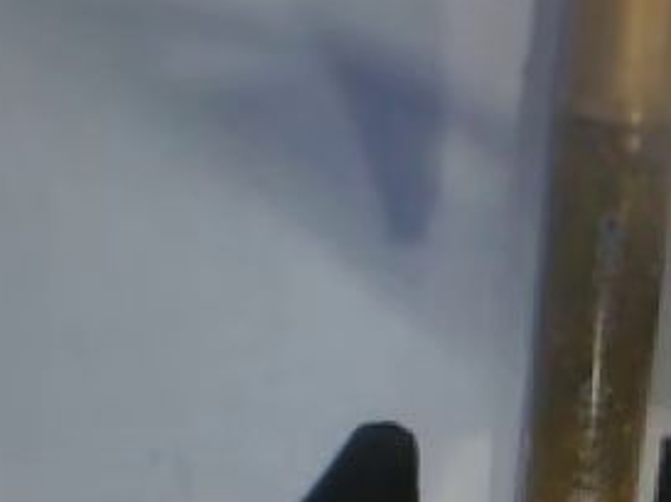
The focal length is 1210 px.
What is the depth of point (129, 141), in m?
0.14
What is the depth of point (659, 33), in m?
0.13
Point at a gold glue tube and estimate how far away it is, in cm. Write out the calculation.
Position in the image: (615, 134)
Opposite edges: (541, 301), (658, 313)
Apparent size = sqrt((658 - 541)**2 + (313 - 301)**2) = 118 px
Real size ~ 1.4 cm
Depth = focal length * real size / apparent size = 1210 * 1.4 / 118 = 14.4 cm
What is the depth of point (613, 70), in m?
0.13
